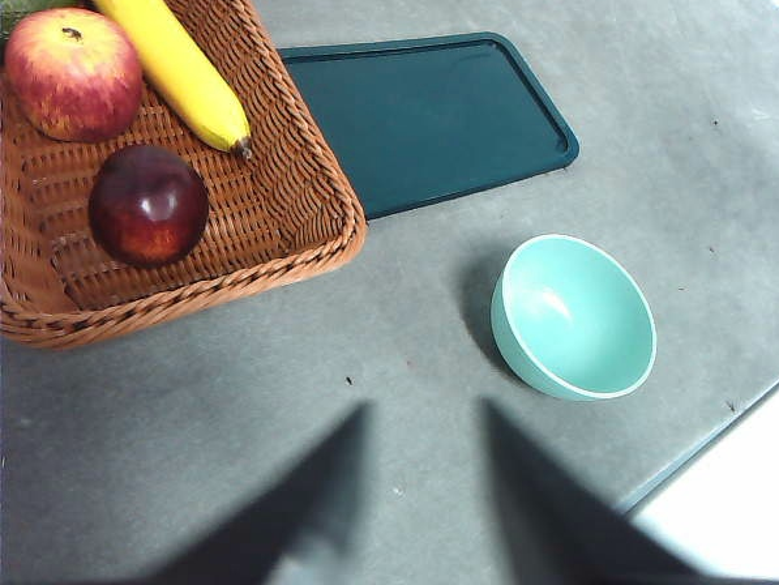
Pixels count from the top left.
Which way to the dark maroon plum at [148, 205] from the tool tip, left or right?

left

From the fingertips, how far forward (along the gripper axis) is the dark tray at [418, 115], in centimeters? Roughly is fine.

Roughly 42 centimeters.

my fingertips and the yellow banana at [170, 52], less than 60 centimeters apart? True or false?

true

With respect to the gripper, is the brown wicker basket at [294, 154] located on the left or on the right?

Left, that's it.

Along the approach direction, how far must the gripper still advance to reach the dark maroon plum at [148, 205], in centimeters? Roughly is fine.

Something like 19 centimeters.

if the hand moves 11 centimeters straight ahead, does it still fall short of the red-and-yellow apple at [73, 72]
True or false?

true

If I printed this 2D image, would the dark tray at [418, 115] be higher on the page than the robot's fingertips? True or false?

True.

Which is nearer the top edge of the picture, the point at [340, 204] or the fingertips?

The point at [340, 204] is nearer the top of the picture than the fingertips.

